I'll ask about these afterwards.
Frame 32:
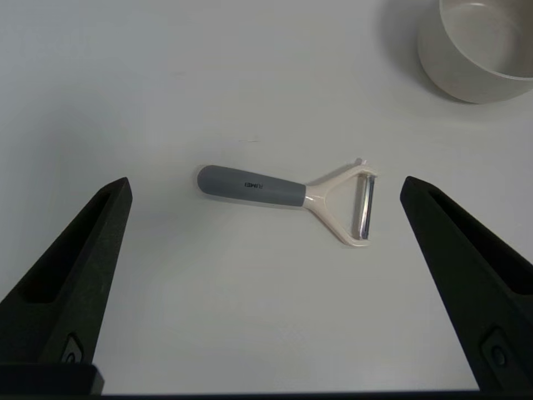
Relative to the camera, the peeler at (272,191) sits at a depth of 0.28 m.
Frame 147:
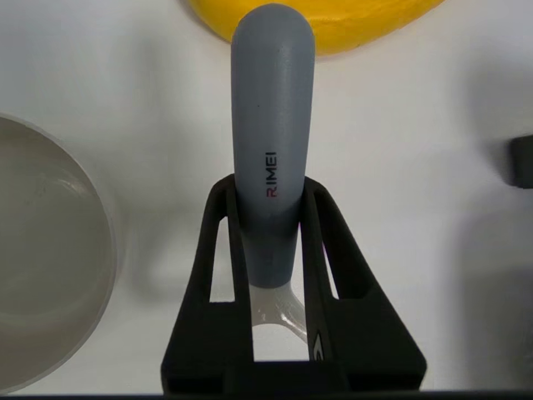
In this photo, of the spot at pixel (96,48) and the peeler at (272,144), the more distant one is the spot at pixel (96,48).
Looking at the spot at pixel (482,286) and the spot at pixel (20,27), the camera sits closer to the spot at pixel (20,27).
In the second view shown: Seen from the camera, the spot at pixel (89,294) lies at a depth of 0.18 m.
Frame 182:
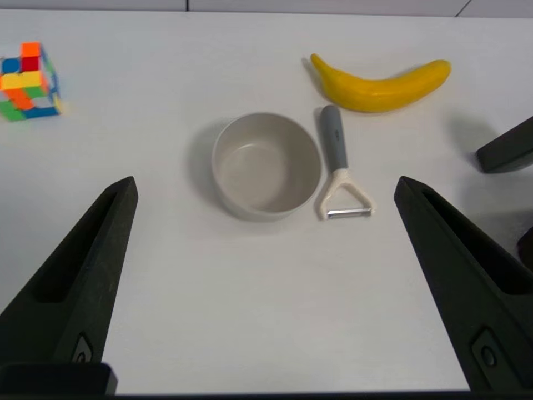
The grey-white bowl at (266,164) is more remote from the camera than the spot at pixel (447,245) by 0.32 m.
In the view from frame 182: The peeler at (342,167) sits 0.42 m from the camera.
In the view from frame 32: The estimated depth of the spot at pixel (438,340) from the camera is 0.28 m.
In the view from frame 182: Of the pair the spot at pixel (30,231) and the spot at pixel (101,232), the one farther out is the spot at pixel (30,231).
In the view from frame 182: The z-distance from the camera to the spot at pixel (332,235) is 0.41 m.
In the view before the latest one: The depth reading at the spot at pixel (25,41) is 0.18 m.
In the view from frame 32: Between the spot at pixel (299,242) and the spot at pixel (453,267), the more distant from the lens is the spot at pixel (299,242).
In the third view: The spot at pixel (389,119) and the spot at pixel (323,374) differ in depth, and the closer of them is the spot at pixel (323,374).
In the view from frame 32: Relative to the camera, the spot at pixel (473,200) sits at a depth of 0.30 m.
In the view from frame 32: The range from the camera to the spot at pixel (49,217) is 0.29 m.
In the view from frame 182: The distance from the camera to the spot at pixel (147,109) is 0.42 m.
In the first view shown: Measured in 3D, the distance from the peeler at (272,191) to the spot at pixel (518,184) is 0.21 m.
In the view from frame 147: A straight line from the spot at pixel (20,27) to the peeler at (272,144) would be 0.17 m long.
